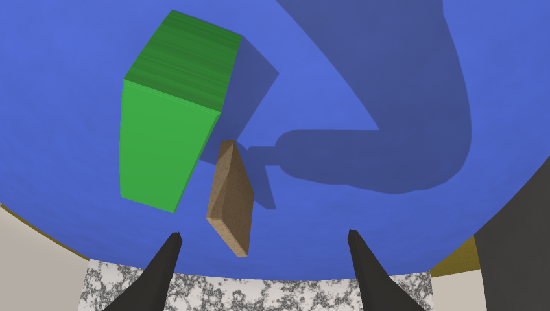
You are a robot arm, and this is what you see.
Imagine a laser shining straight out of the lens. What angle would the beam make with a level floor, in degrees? 36 deg.
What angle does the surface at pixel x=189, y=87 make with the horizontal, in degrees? 90 deg.
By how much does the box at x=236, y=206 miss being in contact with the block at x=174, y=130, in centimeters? 2 cm.
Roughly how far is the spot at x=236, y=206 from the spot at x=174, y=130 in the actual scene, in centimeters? 12 cm.
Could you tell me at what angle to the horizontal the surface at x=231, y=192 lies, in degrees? 90 deg.
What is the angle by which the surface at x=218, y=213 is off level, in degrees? 89 deg.
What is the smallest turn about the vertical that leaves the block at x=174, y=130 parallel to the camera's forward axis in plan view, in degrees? 24 deg.
